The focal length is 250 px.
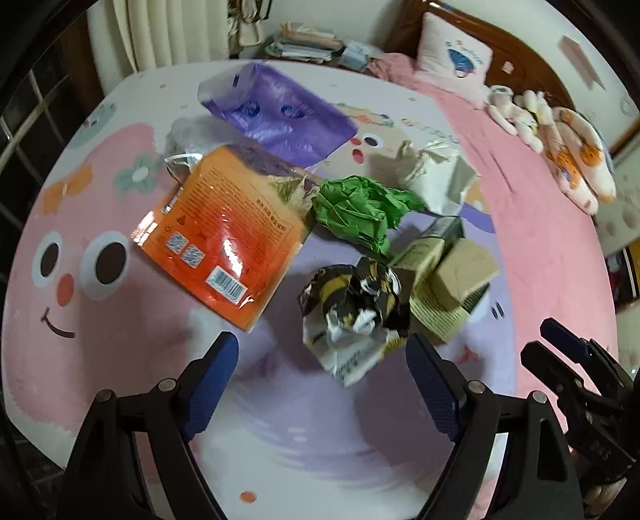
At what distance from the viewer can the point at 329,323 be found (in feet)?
0.427

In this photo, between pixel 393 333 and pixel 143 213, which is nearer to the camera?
pixel 393 333

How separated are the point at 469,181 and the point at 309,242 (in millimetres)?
179

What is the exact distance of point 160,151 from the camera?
8.44 inches

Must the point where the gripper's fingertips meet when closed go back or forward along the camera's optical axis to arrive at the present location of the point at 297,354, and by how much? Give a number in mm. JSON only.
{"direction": "forward", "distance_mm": 44}

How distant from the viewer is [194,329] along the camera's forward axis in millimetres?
165

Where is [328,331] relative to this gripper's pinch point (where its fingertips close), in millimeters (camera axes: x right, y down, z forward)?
(5, -1, 5)

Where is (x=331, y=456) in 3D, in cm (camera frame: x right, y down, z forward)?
(0.9, 14.2, 14.9)

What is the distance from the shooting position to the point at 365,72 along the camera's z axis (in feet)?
2.301

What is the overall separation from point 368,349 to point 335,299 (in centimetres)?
4.6

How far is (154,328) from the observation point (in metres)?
0.158

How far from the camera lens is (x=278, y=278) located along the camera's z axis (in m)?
0.190

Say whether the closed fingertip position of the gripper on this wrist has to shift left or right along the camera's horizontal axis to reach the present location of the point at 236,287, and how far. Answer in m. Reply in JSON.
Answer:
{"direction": "left", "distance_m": 0.059}

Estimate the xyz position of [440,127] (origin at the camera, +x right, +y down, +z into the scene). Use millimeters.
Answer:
(207, -243, 332)

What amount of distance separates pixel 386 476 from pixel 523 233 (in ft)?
2.198

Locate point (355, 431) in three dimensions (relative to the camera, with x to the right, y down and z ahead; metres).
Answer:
(0.028, 0.125, 0.160)

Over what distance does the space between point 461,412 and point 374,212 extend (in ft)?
0.497

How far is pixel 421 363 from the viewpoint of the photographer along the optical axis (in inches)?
3.69

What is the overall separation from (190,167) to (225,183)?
5.3 centimetres

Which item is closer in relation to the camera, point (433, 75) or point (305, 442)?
point (305, 442)

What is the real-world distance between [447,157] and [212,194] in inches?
8.27

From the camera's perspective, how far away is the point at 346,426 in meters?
0.160

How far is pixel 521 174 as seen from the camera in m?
0.620

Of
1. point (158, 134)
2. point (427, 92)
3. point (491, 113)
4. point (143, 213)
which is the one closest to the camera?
point (143, 213)

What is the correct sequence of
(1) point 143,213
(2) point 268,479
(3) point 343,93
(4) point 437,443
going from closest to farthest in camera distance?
1. (2) point 268,479
2. (4) point 437,443
3. (1) point 143,213
4. (3) point 343,93

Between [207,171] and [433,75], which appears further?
[433,75]

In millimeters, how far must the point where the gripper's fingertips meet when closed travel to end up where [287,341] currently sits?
54
